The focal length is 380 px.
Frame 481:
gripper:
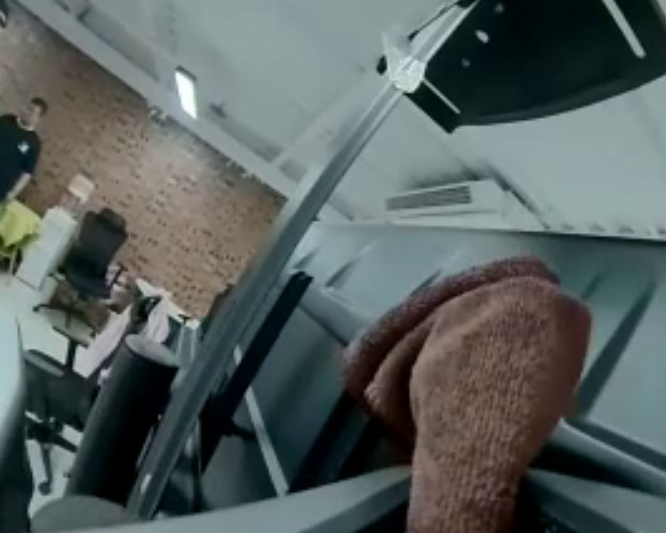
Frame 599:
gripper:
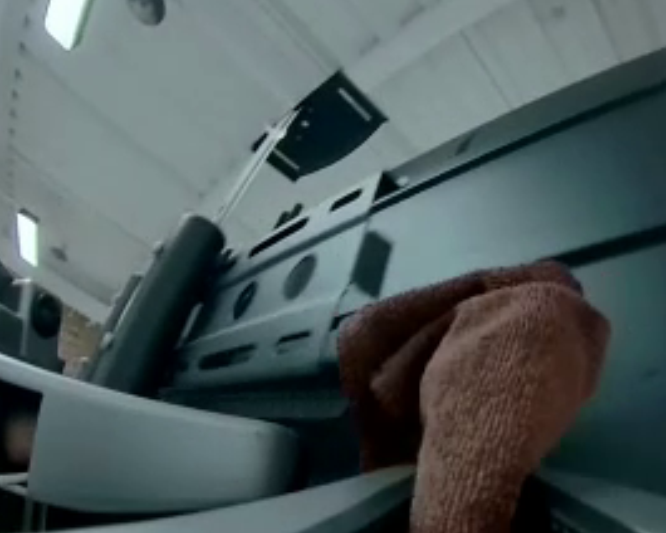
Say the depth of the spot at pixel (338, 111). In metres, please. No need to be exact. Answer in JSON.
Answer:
{"value_m": 0.6}
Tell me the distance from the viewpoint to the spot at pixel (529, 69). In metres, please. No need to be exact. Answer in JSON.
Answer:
{"value_m": 1.3}
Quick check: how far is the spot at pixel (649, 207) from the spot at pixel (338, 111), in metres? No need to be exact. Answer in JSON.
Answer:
{"value_m": 0.5}
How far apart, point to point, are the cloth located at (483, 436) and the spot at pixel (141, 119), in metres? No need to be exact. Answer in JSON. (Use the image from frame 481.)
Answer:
{"value_m": 4.9}
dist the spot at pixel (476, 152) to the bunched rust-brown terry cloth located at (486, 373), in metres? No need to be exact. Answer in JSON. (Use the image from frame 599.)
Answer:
{"value_m": 0.3}
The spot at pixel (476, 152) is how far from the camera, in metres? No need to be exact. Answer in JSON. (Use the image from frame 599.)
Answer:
{"value_m": 0.3}
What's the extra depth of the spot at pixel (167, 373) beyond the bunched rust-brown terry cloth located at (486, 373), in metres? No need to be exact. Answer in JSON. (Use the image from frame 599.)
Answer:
{"value_m": 0.2}
